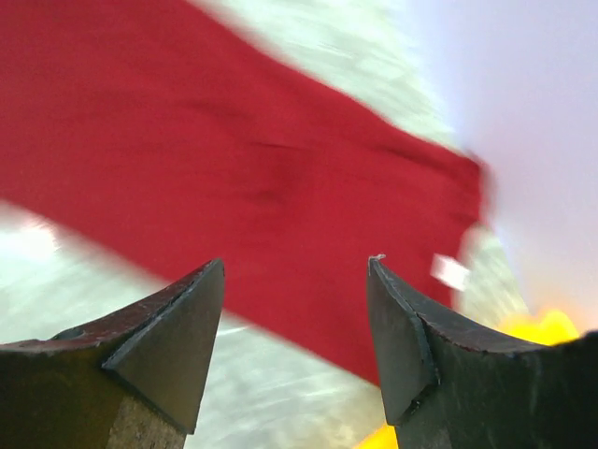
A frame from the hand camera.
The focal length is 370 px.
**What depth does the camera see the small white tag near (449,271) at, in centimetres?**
The camera is 41.7 cm from the small white tag near (449,271).

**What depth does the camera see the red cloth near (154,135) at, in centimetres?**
The camera is 33.5 cm from the red cloth near (154,135).

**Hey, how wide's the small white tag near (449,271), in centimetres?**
About 3.0 cm, judging by the image.

